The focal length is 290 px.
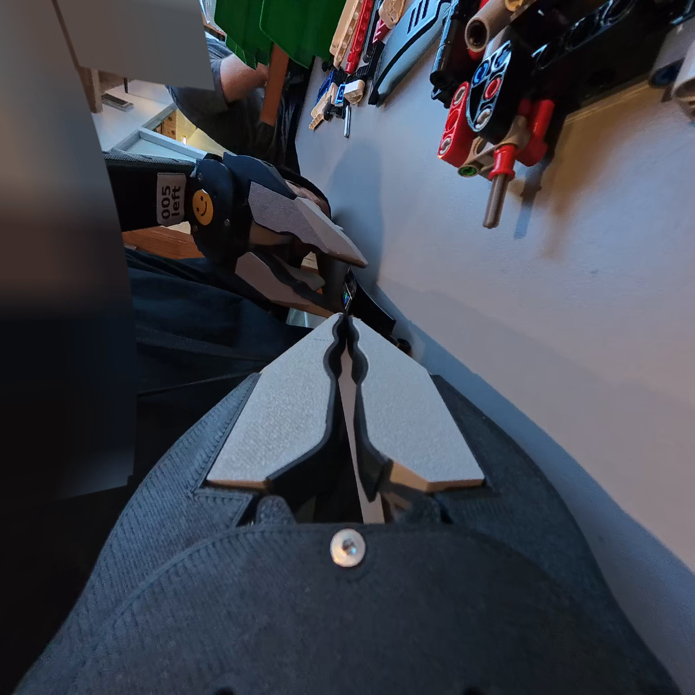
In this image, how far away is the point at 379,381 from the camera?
3.66 inches

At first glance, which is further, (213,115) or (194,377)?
(213,115)

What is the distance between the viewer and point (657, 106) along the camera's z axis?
0.07 meters

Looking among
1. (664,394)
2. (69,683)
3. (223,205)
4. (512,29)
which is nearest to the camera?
(69,683)

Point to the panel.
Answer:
[363,300]

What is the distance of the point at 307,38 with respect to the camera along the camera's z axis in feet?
1.36

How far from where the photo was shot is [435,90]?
0.11 metres

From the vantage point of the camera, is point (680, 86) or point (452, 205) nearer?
point (680, 86)

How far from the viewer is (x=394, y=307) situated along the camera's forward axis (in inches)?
6.55

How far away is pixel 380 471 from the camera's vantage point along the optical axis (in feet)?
0.23

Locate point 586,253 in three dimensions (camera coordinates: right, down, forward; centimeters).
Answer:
(6.6, -2.6, 8.1)

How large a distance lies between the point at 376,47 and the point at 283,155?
3.911 ft

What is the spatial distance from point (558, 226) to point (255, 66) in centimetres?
88.2

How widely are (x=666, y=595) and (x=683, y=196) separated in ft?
0.28

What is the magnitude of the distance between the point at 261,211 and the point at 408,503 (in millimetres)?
207

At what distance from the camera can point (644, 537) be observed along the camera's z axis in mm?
62

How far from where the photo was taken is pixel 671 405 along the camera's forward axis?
0.200 feet

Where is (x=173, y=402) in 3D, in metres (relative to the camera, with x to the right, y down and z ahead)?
(-0.141, 0.045, 0.237)
